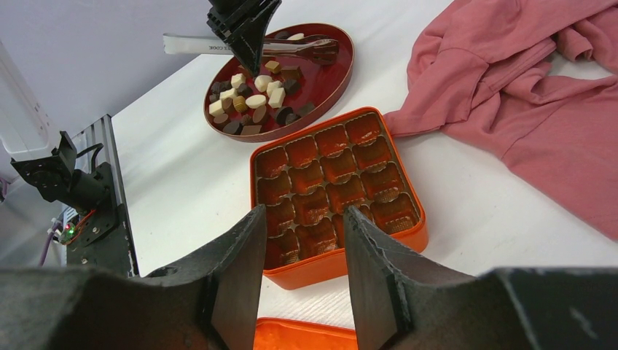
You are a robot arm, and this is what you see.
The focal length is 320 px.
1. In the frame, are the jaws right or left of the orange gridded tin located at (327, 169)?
left
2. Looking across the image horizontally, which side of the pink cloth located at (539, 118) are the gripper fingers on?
left
